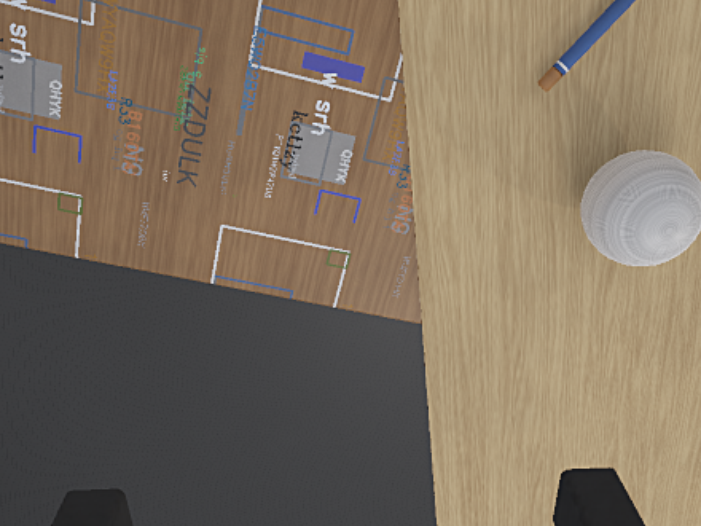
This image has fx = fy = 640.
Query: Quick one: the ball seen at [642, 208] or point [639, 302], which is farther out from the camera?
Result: point [639, 302]
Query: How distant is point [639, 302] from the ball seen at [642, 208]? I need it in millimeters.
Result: 120 millimetres
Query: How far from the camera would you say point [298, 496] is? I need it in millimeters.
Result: 1484 millimetres
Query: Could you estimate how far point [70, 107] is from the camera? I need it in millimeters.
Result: 361 millimetres
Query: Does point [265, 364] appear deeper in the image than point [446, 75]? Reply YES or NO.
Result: YES
